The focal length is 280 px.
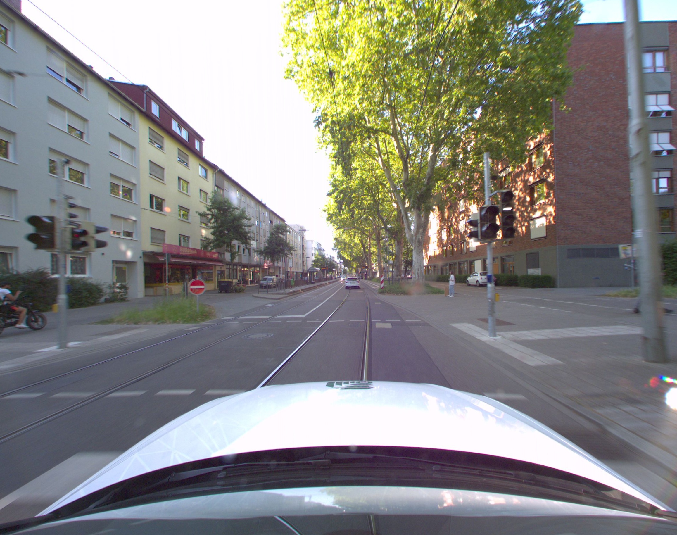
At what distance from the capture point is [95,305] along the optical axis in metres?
17.0

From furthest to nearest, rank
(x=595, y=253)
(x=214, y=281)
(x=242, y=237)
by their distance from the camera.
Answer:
(x=214, y=281), (x=242, y=237), (x=595, y=253)

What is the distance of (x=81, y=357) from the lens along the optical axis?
5.96 m

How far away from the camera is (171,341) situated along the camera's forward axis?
7219 millimetres

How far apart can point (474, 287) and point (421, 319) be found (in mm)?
19344

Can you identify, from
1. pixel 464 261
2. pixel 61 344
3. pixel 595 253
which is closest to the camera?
pixel 61 344

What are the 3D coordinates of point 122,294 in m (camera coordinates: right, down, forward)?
(-14.44, 1.82, 19.31)

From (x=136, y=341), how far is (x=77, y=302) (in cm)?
1207

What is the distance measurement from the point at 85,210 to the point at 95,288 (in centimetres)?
535

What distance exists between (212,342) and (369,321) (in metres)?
4.86

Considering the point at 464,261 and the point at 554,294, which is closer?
the point at 554,294

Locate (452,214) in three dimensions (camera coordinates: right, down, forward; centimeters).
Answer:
(1813, -826, 4461)

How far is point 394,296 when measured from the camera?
19.3 m

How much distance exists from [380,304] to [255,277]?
3801 centimetres

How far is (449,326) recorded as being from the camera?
8.46 metres

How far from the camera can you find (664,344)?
5.22m

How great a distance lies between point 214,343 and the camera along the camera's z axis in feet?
22.5

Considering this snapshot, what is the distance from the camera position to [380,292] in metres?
21.4

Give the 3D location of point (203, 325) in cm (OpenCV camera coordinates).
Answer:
(-453, 194, 963)

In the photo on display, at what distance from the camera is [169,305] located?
39.4 ft

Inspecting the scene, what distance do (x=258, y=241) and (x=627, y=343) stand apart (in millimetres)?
50419

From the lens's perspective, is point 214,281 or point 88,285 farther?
point 214,281

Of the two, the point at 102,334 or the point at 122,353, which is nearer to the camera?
the point at 122,353
